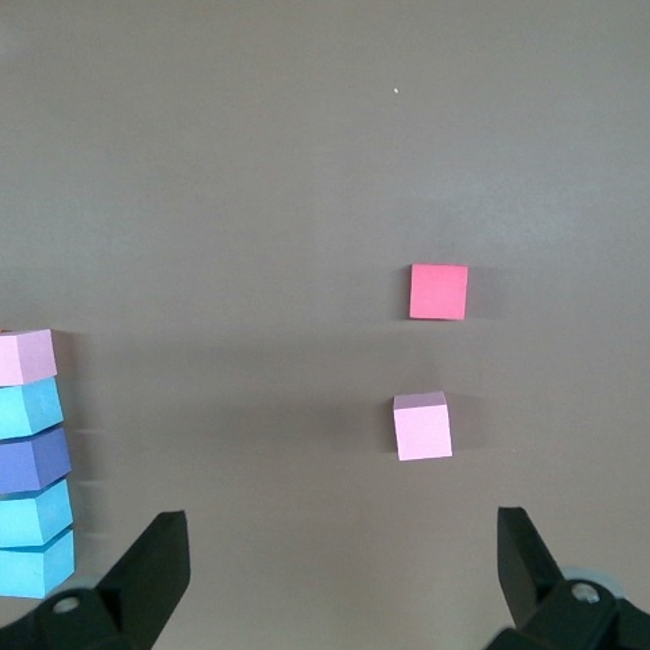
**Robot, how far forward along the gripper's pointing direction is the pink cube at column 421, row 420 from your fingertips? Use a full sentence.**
In the pointing direction, the distance still to close between the jaws and the pink cube at column 421, row 420 is 41.5 centimeters.

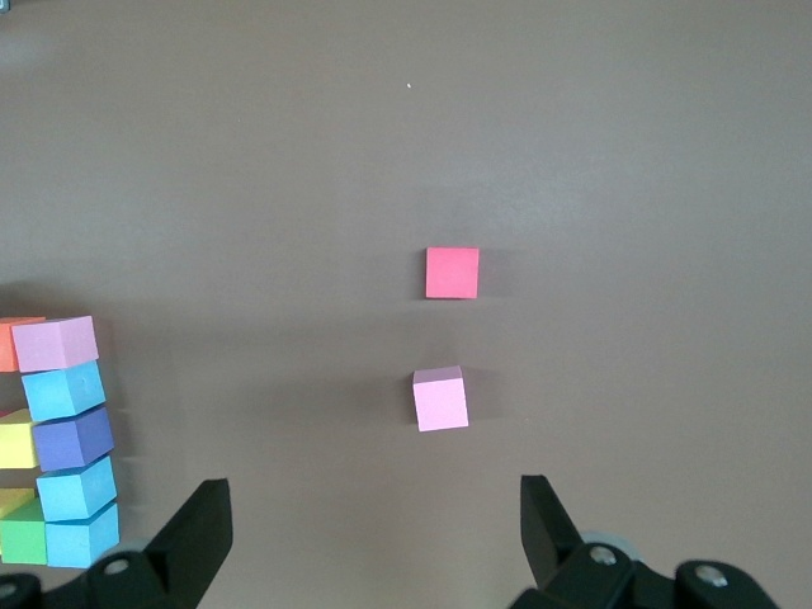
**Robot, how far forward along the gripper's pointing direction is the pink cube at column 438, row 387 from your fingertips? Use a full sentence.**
In the pointing direction, the distance still to close between the jaws and the pink cube at column 438, row 387 is 41.6 centimeters.

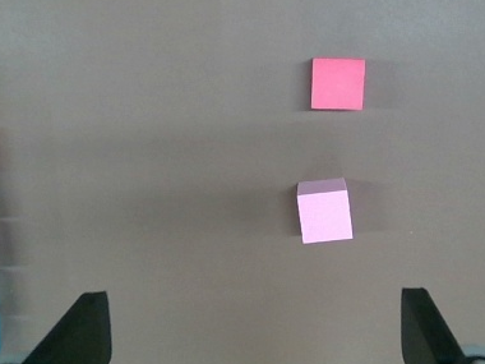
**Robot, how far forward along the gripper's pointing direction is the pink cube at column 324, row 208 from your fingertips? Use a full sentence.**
In the pointing direction, the distance still to close between the jaws and the pink cube at column 324, row 208 is 41.6 centimeters.

